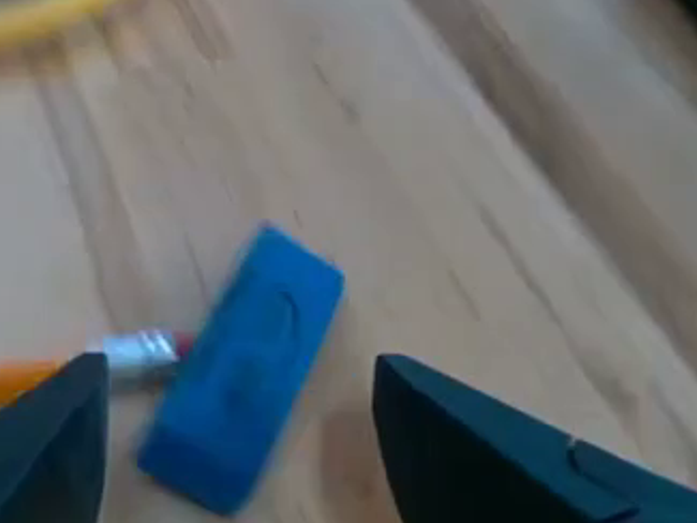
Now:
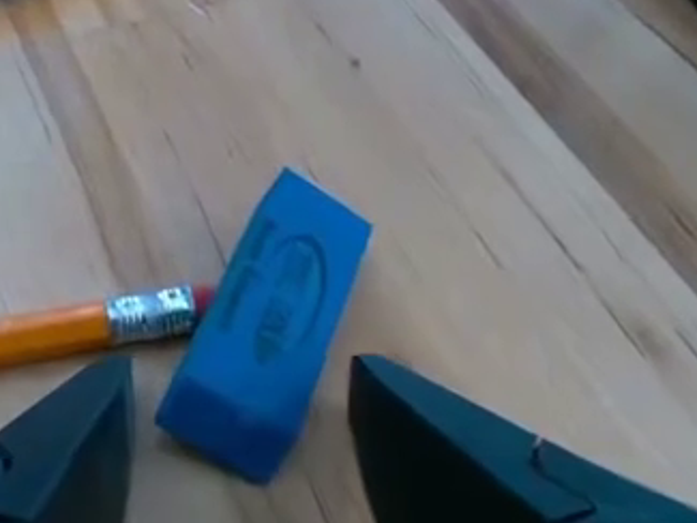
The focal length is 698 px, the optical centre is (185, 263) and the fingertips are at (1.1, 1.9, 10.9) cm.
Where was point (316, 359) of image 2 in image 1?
[284, 406]
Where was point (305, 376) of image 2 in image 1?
[271, 422]
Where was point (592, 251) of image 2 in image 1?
[574, 307]
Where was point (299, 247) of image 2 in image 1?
[274, 298]
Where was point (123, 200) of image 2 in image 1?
[120, 248]
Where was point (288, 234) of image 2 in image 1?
[264, 285]
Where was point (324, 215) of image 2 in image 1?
[298, 266]
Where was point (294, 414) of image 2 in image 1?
[260, 457]
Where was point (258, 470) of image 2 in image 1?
[225, 507]
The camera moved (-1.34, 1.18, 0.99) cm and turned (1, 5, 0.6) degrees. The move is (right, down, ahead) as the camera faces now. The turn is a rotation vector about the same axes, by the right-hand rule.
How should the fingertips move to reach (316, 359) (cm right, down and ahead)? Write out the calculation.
In image 1: (284, 406)
Lens distortion: small
With the camera's turn undone = (284, 406) rotated by (-1, -5, -0.6) degrees = (224, 417)
Shift in x = 224 - 316 = -92 px
Pixels from centre = 224 - 185 = 39 px
Depth = (focal length * move right - pixels from centre * move ahead) / shift = (698 * (-1.34) - 39 * 0.99) / (-92) = (-935.32 - 38.61) / (-92) = -973.93 / (-92) = 10.6 cm
Right of the camera = (x - centre x) * depth / focal length = (316 - 185) * 10.6 / 698 = 2.0 cm
Down from the camera = (y - centre y) * depth / focal length = (359 - 263) * 10.6 / 698 = 1.5 cm
From the fingertips = (right, down, depth) - fingertips = (2.0, 1.5, 10.6) - (1.1, 1.9, 10.9) = (0.9, -0.4, -0.3) cm
Between the fingers? yes
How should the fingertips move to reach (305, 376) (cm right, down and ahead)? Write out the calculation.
In image 1: (271, 422)
Lens distortion: small
With the camera's turn undone = (271, 422) rotated by (-1, -5, -0.6) degrees = (212, 433)
Shift in x = 212 - 305 = -93 px
Pixels from centre = 212 - 185 = 27 px
Depth = (focal length * move right - pixels from centre * move ahead) / shift = (698 * (-1.34) - 27 * 0.99) / (-93) = (-935.32 - 26.73) / (-93) = -962.05 / (-93) = 10.3 cm
Right of the camera = (x - centre x) * depth / focal length = (305 - 185) * 10.3 / 698 = 1.8 cm
Down from the camera = (y - centre y) * depth / focal length = (376 - 263) * 10.3 / 698 = 1.7 cm
From the fingertips = (right, down, depth) - fingertips = (1.8, 1.7, 10.3) - (1.1, 1.9, 10.9) = (0.7, -0.2, -0.6) cm
Between the fingers? yes
